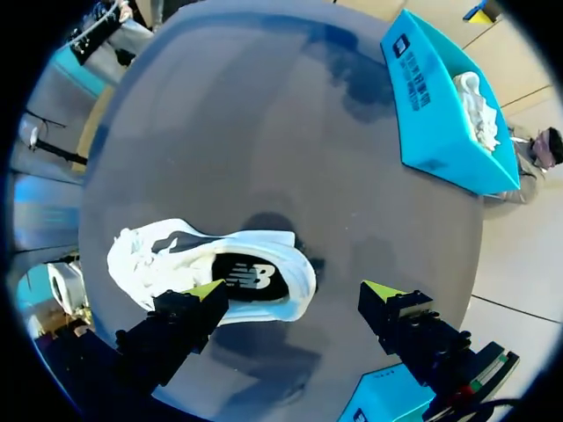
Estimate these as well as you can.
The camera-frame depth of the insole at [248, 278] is 7.6 inches.
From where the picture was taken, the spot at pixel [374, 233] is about 10.0 inches away.
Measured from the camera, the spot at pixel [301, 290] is 5.1 inches away.
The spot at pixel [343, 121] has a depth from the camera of 10.0 inches.
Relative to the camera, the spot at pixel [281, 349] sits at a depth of 9.2 inches.
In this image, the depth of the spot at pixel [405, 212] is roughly 10.3 inches.
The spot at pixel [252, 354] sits 9.0 inches from the camera.
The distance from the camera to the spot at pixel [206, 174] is 9.0 inches.
